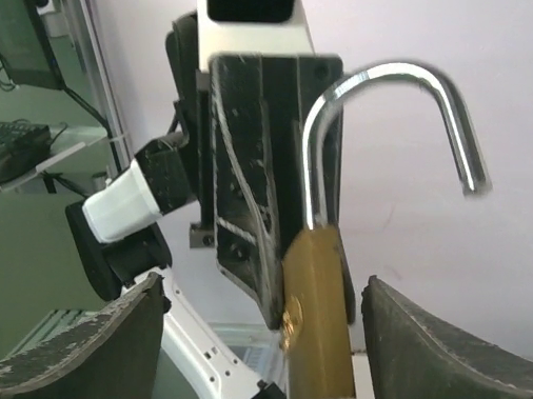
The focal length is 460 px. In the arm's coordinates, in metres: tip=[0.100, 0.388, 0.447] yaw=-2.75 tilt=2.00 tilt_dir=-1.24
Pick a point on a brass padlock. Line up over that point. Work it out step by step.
Brass padlock: pixel (316, 330)
Where the gripper would land: (268, 314)
Offset right in the picture ≈ 0.015 m
Offset up in the picture ≈ -0.029 m
Picture right, in the arm's axes = (cos(yaw), sin(yaw)) = (cos(-2.75), sin(-2.75)) = (-0.924, -0.382)
Picture up, in the arm's axes = (-sin(yaw), cos(yaw)) = (0.382, -0.924)
Move = offset right · picture right + offset up · picture up = 0.015 · (-0.924, -0.382) + (-0.029) · (0.382, -0.924) = (-0.025, 0.021) m
Target = tip + move = (0.100, 0.388) + (-0.025, 0.021) = (0.075, 0.409) m
Length of the move = √((-0.025)² + 0.021²) = 0.033 m
Already lined up (within 0.02 m)? 0.033 ≥ 0.02, so no
